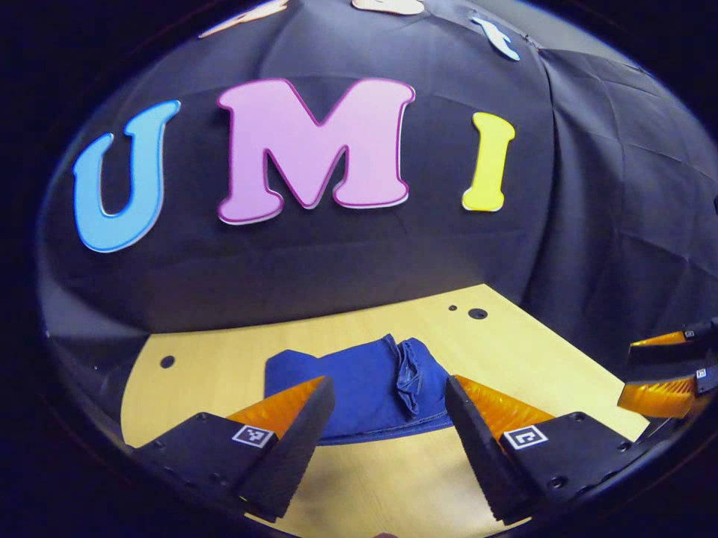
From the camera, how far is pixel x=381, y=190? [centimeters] 40.8
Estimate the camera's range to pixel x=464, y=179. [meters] 0.434
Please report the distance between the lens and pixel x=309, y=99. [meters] 0.275
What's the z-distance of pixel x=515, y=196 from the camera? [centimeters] 50.6
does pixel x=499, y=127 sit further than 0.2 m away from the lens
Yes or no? Yes.
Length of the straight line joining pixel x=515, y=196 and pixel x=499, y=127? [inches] 8.7
